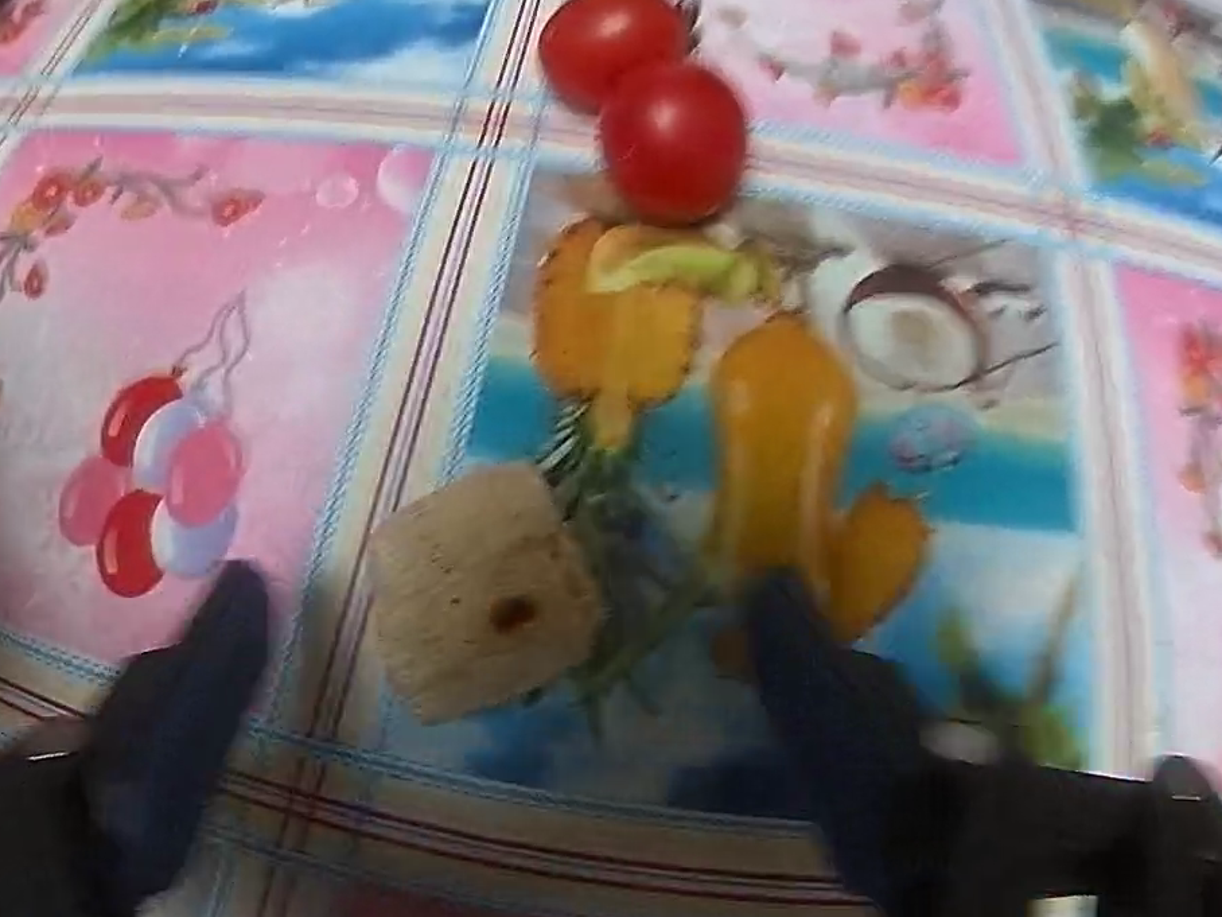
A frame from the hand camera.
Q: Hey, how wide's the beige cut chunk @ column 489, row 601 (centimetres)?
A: 2.9 cm
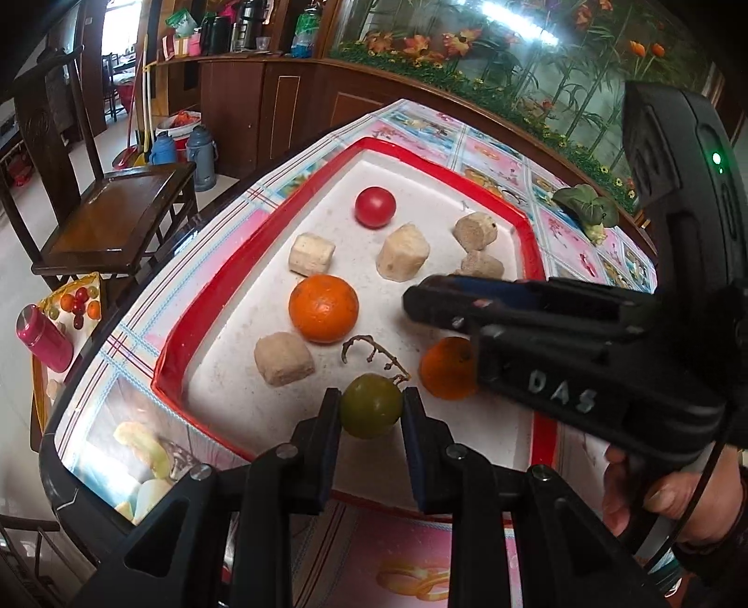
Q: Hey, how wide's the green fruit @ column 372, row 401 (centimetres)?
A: 2.7 cm
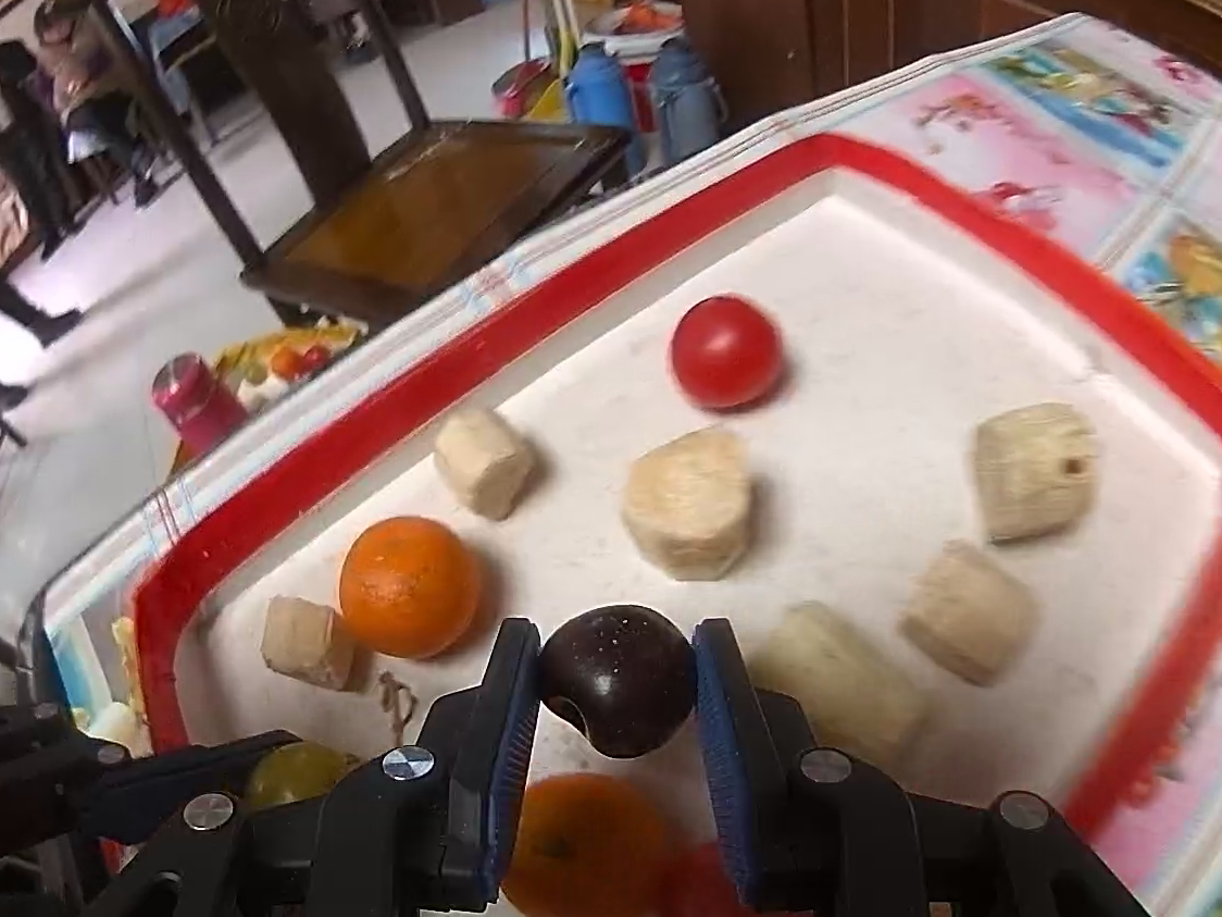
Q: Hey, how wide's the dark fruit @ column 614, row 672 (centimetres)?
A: 2.7 cm
